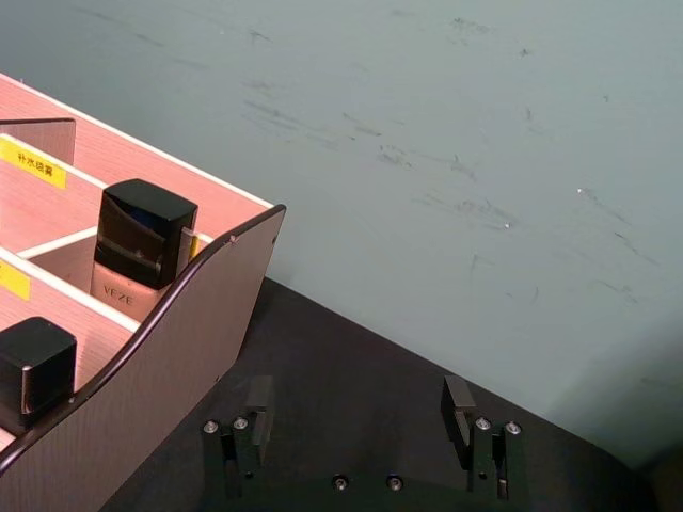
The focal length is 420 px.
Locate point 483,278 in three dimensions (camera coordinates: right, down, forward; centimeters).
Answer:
(13.9, 2.2, 40.3)

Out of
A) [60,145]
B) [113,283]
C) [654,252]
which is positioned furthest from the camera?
[654,252]

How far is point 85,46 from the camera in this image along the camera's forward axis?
43.9cm

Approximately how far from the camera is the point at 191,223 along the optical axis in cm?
20.9

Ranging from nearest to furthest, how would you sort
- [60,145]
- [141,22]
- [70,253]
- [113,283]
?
[113,283]
[70,253]
[60,145]
[141,22]

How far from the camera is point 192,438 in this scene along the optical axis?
0.258 meters

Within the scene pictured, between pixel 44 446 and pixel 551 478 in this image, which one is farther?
pixel 551 478

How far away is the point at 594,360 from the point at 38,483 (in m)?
0.436

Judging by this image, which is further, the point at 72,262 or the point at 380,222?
the point at 380,222

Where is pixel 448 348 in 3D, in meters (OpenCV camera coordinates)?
(0.115, 0.097, 0.440)

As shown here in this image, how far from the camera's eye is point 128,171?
29.0 cm

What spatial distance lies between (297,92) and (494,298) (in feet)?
0.892

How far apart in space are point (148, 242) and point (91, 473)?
0.341ft

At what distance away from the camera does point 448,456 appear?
1.055 ft

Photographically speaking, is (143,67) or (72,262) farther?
(143,67)

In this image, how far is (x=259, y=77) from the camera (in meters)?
0.397

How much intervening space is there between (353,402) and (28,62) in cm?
51.0

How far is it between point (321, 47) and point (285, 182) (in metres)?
0.130

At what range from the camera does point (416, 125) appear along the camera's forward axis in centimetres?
37.1

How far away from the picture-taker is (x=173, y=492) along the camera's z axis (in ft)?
0.749

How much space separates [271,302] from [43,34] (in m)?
0.384

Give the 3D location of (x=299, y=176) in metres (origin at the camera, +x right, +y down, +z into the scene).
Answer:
(-0.040, -0.080, 0.420)

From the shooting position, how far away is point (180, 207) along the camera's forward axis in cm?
20.0
